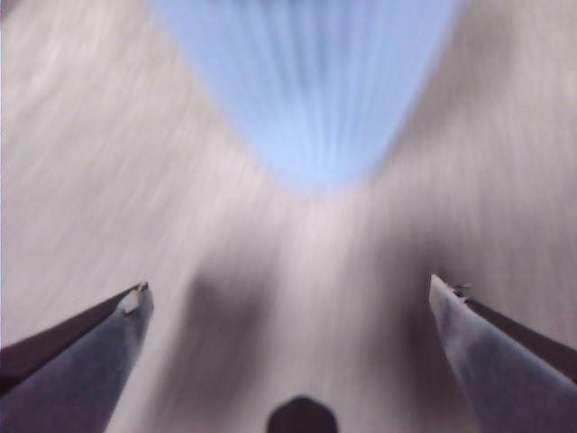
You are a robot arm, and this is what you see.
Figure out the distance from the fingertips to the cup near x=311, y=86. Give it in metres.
Distance is 0.071 metres.
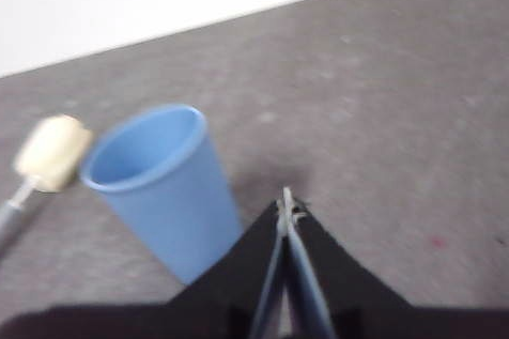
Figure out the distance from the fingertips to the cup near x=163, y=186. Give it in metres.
Distance is 0.165 metres.
